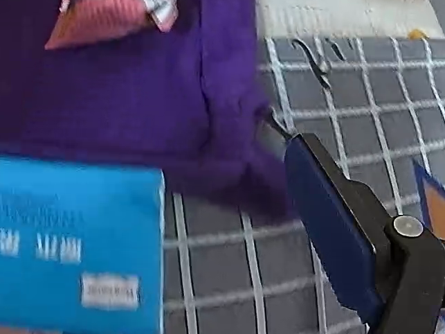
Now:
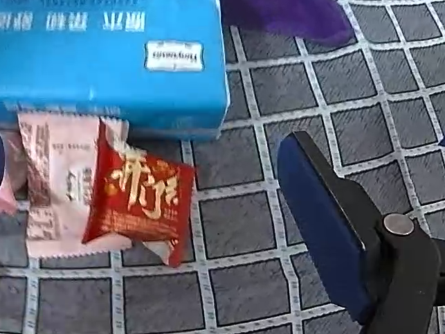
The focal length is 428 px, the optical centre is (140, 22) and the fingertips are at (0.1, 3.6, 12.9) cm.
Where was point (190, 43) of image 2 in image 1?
[127, 275]
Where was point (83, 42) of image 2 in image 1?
[15, 268]
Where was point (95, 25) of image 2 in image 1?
[28, 249]
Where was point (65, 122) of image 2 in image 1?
[1, 328]
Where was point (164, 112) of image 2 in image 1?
[97, 333]
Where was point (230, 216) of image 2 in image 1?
out of view
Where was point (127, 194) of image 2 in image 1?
out of view
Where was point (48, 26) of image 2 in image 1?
out of view
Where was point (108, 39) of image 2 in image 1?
[41, 267]
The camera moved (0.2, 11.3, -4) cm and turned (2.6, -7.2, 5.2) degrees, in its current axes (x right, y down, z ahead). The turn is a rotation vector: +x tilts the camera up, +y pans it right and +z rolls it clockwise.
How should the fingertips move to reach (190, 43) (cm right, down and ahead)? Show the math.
Match in image 1: (127, 275)
Lens distortion: too large to triangulate
Estimated depth: about 20.3 cm
Right of the camera = (x - centre x) * depth / focal length = (190 - 140) * 20.3 / 428 = 2.4 cm
Down from the camera = (y - centre y) * depth / focal length = (43 - 22) * 20.3 / 428 = 1.0 cm
Offset = (right, down, depth) - fingertips = (2.4, 1.0, 20.3) - (0.1, 3.6, 12.9) = (2.3, -2.6, 7.4) cm
Between the fingers? no
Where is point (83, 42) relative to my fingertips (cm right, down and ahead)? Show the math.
Match in image 1: (15, 268)
Lens distortion: too large to triangulate
Estimated depth: about 20.3 cm
Right of the camera = (x - centre x) * depth / focal length = (83 - 140) * 20.3 / 428 = -2.7 cm
Down from the camera = (y - centre y) * depth / focal length = (42 - 22) * 20.3 / 428 = 0.9 cm
Offset = (right, down, depth) - fingertips = (-2.7, 0.9, 20.3) - (0.1, 3.6, 12.9) = (-2.8, -2.7, 7.4) cm
Between the fingers? no
